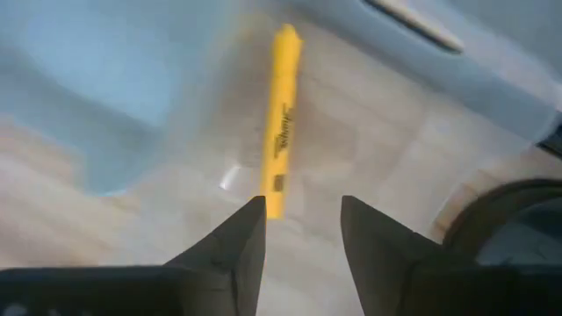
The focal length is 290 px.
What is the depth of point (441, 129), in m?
0.197
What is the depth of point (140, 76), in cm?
19.9
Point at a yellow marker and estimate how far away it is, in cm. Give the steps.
Location: (287, 44)
Opposite edges: (267, 120), (293, 123)
Size in pixels = sqrt((293 - 267)^2 + (123 - 120)^2) = 26 px
Physical size ≈ 1.6 cm
Distance = focal length * physical size / size in pixels = 290 * 1.6 / 26 = 17.8 cm
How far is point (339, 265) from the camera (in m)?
0.222
